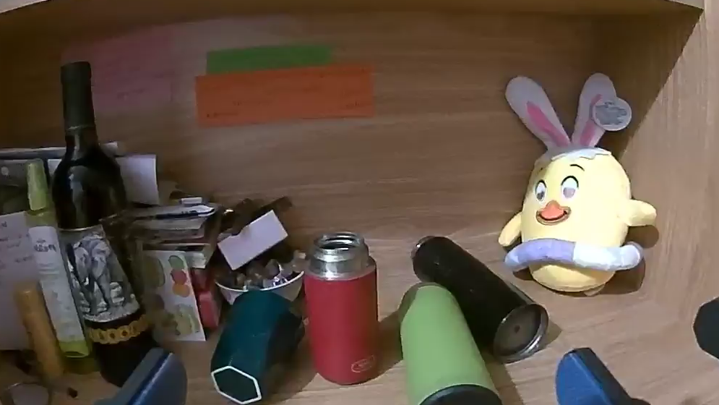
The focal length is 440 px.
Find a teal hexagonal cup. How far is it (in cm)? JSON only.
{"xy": [256, 346], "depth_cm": 34.2}
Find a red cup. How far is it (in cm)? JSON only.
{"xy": [341, 317], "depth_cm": 34.9}
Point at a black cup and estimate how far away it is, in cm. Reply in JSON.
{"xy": [478, 298], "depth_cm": 41.2}
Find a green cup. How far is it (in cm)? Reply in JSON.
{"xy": [448, 370], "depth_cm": 29.3}
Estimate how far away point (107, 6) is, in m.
0.29
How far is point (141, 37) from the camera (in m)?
0.43
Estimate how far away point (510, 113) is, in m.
0.55
